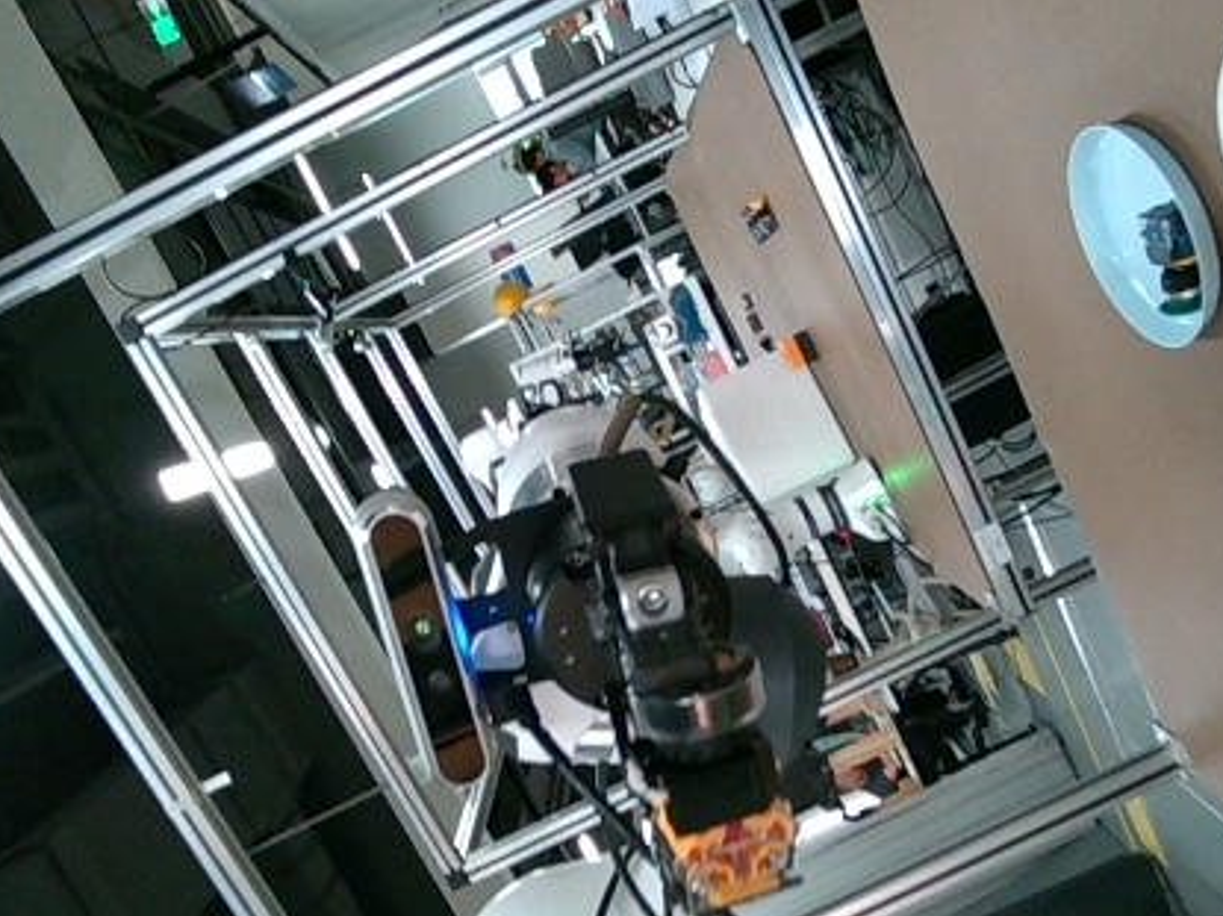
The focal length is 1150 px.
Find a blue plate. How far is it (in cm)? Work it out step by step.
Location: (1141, 222)
Edge pixels: (1094, 128), (1198, 336)
Size in the image = √((1198 - 1094)² + (336 - 128)²) = 233 px
True size ≈ 17.9 cm
Distance = focal length × true size / size in the image = 1150 × 17.9 / 233 = 88.3 cm
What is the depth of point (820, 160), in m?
1.957
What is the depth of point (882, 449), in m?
2.549
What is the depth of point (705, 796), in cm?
30.7
